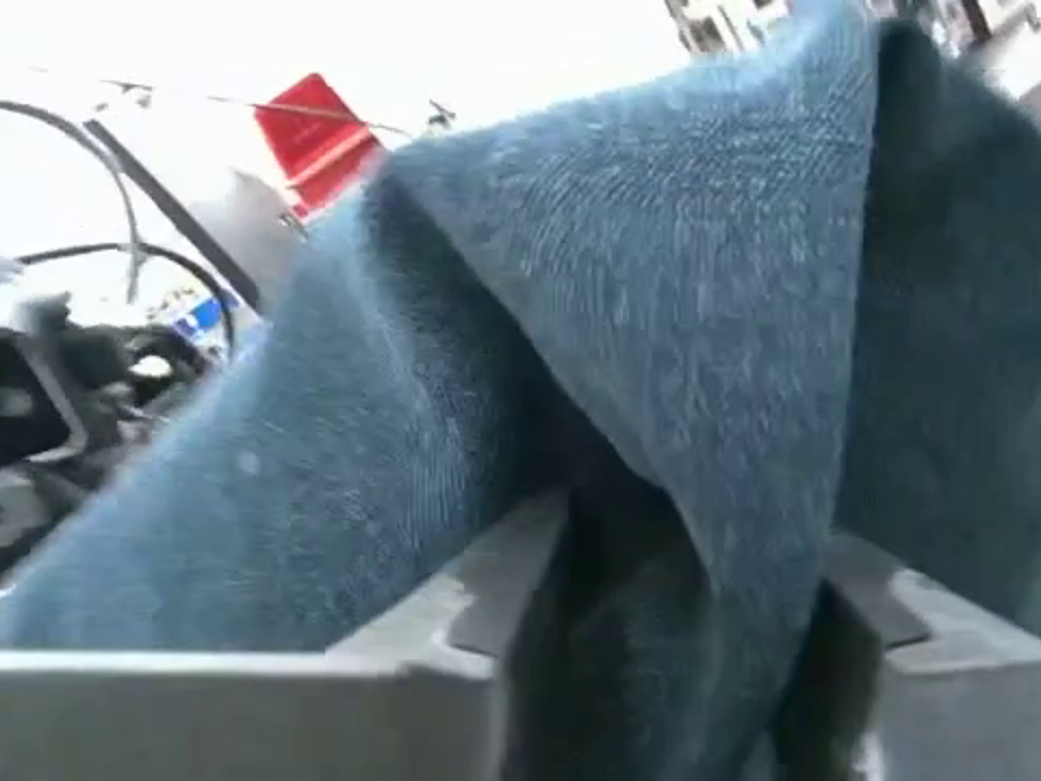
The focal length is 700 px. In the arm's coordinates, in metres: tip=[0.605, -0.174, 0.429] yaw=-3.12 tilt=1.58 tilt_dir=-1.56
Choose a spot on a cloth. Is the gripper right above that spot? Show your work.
Cloth: pixel (725, 296)
Going straight down, the gripper lands at: (645, 512)
Offset right in the picture ≈ 0.026 m
Offset up in the picture ≈ -0.018 m (measured parallel to the ground, though from here the point appears above the landing spot)
Picture right, in the arm's axes = (cos(yaw), sin(yaw)) = (cos(-3.12), sin(-3.12)) = (-1.000, -0.022)
Picture up, in the arm's axes = (-sin(yaw), cos(yaw)) = (0.022, -1.000)
Move = offset right × picture right + offset up × picture up = 0.026 × (-1.000, -0.022) + (-0.018) × (0.022, -1.000) = (-0.026, 0.017) m
New position = tip + move = (0.605, -0.174) + (-0.026, 0.017) = (0.579, -0.157) m
Length of the move = √((-0.026)² + 0.017²) = 0.031 m
Lined up (within 0.02 m)? 0.031 ≥ 0.02, so no
